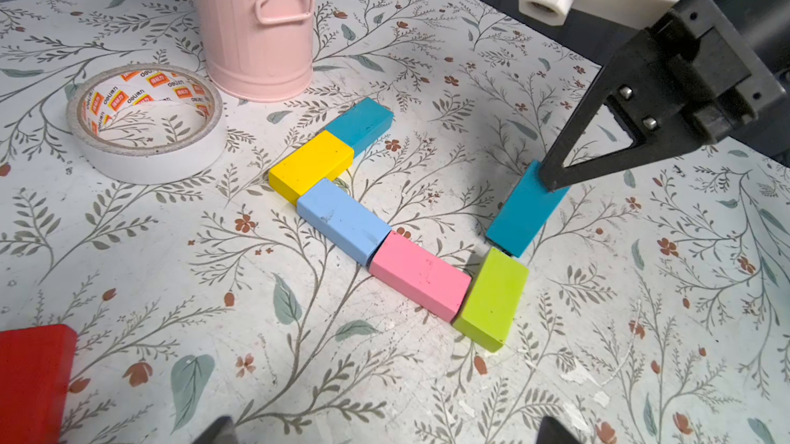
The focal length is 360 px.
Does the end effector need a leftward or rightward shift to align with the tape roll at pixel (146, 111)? left
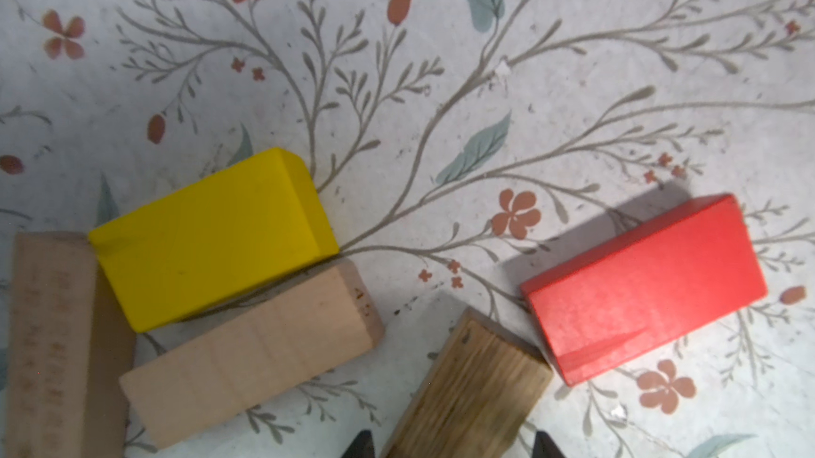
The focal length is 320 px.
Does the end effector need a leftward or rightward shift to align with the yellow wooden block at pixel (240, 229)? left
